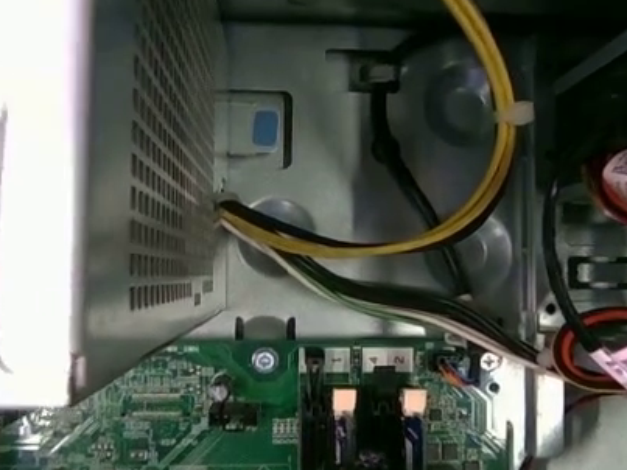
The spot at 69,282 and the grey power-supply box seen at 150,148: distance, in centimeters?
Straight line: 3.7cm.

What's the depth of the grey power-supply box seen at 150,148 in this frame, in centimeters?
It's about 8.9cm away.

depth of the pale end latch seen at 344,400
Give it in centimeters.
I'd say 17.8cm.

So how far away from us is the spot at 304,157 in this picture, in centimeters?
Somewhere near 21.5cm.

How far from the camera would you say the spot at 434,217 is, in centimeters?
21.2cm from the camera.

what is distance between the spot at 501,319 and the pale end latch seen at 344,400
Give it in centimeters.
Approximately 6.7cm.

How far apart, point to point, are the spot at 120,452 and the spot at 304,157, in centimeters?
The distance is about 11.4cm.

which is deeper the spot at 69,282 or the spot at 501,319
The spot at 501,319, I'd say.

